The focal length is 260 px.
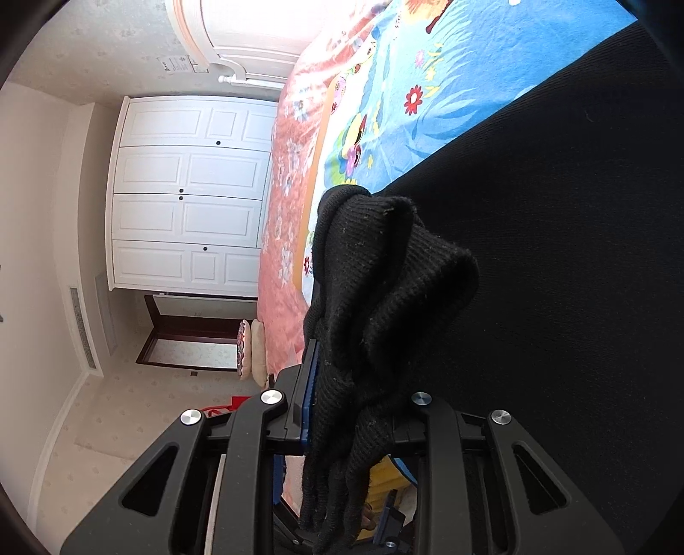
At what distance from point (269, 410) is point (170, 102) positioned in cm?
231.4

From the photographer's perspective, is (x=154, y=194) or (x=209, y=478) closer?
(x=209, y=478)

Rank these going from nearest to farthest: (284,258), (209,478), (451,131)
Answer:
(209,478)
(451,131)
(284,258)

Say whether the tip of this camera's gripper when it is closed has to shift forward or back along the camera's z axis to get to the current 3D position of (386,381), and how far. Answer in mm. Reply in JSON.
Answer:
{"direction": "back", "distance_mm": 59}

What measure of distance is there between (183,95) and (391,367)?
7.561 ft

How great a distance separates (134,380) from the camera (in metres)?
2.170

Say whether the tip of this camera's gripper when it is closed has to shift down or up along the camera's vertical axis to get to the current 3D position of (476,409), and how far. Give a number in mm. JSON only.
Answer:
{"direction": "down", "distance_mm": 33}

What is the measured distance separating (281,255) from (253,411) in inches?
39.39

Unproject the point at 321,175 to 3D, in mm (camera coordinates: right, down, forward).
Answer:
(-50, -236, 533)

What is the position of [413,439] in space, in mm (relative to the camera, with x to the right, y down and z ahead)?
(20, 45, 65)

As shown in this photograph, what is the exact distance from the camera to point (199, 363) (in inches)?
112.23

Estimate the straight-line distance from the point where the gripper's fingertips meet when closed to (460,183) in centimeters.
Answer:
11.6

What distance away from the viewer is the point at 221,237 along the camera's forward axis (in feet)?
6.047

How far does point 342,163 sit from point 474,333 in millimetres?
398

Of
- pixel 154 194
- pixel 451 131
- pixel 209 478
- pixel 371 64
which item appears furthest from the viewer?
pixel 154 194

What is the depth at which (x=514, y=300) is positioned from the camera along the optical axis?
0.107 meters

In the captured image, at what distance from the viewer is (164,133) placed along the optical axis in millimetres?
1413

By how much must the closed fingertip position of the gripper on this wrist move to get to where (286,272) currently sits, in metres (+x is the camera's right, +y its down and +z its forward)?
(-0.212, -0.081, 0.820)

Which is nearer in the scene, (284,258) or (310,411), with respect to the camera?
(310,411)

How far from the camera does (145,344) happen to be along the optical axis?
271.7 cm

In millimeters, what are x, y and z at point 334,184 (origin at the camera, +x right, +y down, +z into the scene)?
(-19, -190, 473)

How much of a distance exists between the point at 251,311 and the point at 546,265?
8.838 ft

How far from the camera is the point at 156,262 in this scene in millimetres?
1731

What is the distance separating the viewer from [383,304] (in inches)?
2.58

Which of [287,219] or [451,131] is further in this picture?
[287,219]

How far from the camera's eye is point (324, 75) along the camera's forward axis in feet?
1.989

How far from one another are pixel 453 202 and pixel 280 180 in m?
1.228
